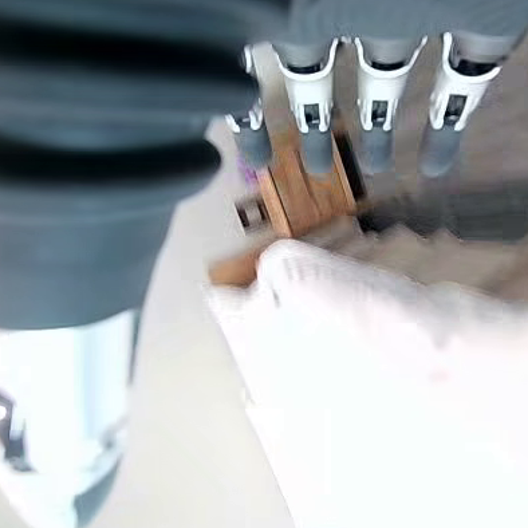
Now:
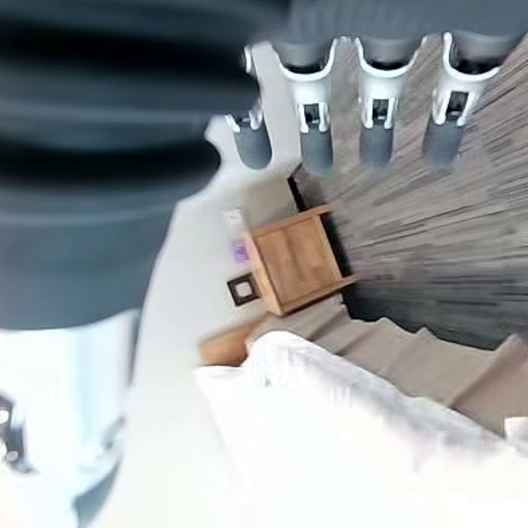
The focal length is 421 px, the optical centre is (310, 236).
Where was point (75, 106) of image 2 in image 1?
on the gripper
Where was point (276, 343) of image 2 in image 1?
[284, 255]
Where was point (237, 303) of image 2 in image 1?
[246, 226]
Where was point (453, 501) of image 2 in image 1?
[490, 367]
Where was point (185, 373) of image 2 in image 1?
[194, 294]
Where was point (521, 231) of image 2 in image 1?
out of view
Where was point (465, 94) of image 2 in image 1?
on the gripper
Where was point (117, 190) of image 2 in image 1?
on the gripper
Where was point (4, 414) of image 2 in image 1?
on the gripper
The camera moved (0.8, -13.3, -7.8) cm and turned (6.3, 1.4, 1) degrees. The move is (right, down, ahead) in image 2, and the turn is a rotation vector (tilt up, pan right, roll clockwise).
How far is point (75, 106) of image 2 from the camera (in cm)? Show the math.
In image 1: it moves with the camera, so can't triangulate
Estimated depth ~ 6.2 cm
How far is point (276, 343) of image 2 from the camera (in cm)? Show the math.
In image 1: (284, 255)
Lens distortion: small
Corrected for the turn = (284, 255) rotated by (-6.3, -1.4, -1) degrees = (274, 302)
Shift in y = 302 - 343 = -41 px
Pixels from centre = 302 - 236 = 66 px
Depth = (focal length * move down - pixels from centre * move ahead) / shift = (421 * (-13.3) - 66 * (-7.8)) / (-41) = (-5599.3 - (-514.8)) / (-41) = -5084.5 / (-41) = 124.0 cm
